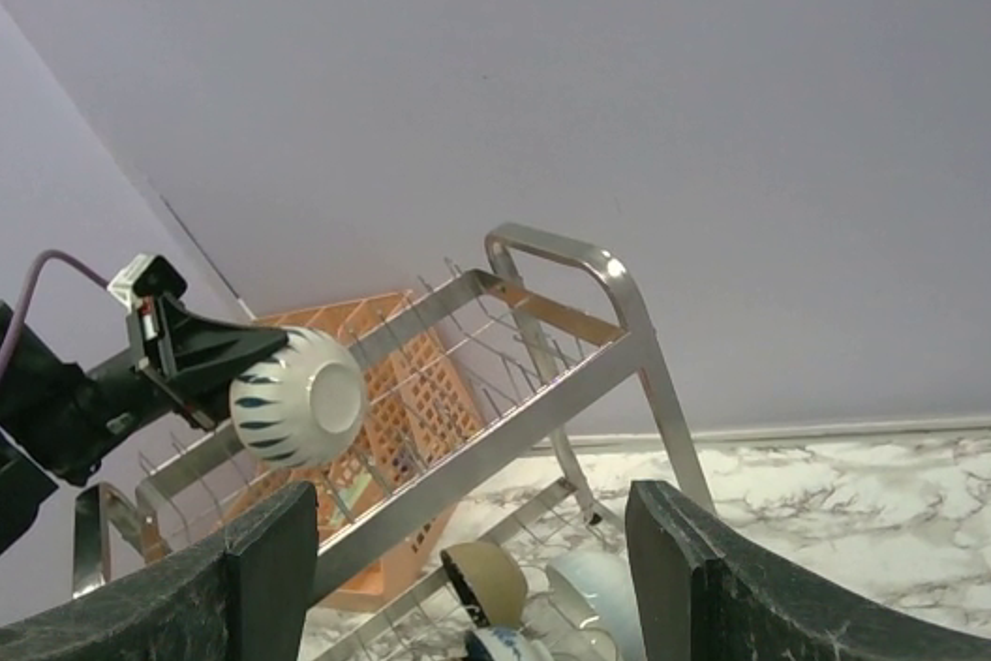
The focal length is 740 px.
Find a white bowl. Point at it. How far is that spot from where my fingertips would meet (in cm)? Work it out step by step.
Where the fingertips would meet: at (472, 492), depth: about 14.9 cm
White bowl: at (301, 402), depth: about 52.3 cm
Forward = object depth - fingertip depth = 52.3 - 14.9 = 37.4 cm
Right of the fingertips: about -13.8 cm
Down from the fingertips: about -1.7 cm
Straight-line distance = sqrt(forward^2 + right^2 + down^2) = sqrt(37.4^2 + (-13.8)^2 + (-1.7)^2) = 39.9 cm
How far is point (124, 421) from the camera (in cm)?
53.6
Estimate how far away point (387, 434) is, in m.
1.04
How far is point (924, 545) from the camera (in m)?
0.70
